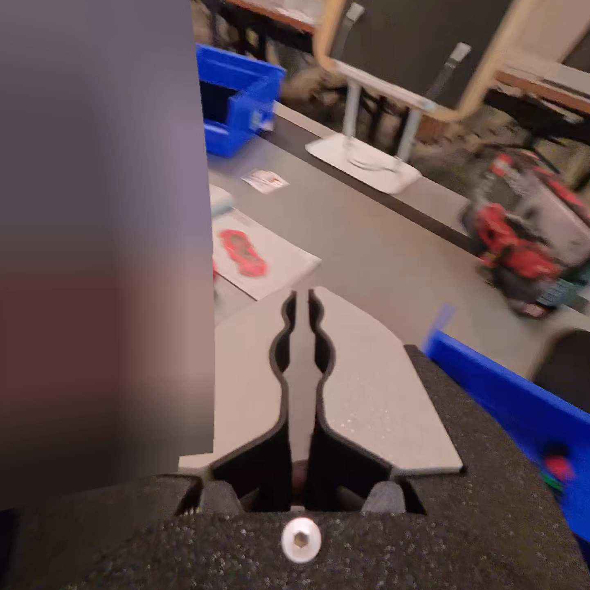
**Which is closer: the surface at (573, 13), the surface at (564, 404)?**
the surface at (564, 404)

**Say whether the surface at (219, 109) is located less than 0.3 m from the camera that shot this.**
no

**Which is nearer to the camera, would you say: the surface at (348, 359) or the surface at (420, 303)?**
the surface at (348, 359)

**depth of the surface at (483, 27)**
about 0.516 m

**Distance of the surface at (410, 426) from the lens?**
about 0.070 m

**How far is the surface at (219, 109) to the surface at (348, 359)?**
about 0.779 m

